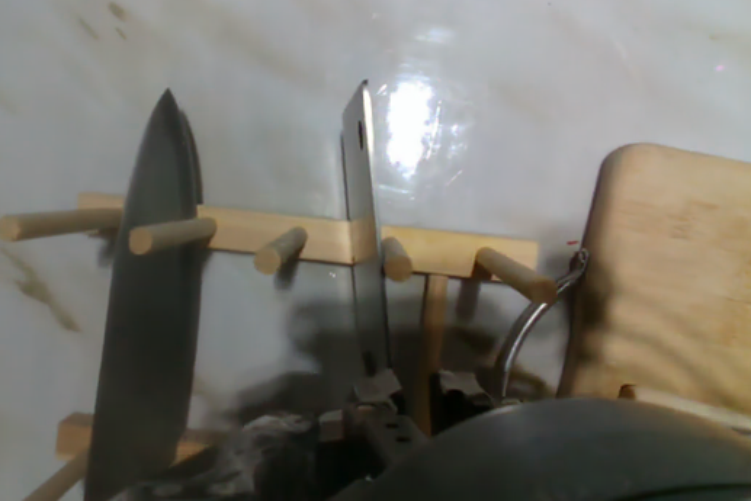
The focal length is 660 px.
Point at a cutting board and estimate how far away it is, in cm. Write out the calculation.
Location: (663, 334)
Opposite edges: (659, 389), (686, 151)
Span in pixels = √((686 − 659)² + (389 − 151)²) = 240 px
Real span ≈ 10.4 cm
Depth = focal length × real span ÷ span in pixels = 660 × 10.4 ÷ 240 = 28.6 cm
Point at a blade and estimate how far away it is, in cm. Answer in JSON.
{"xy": [153, 311], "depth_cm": 28.9}
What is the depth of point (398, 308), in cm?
31.5
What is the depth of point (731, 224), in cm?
28.2
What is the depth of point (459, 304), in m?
0.313
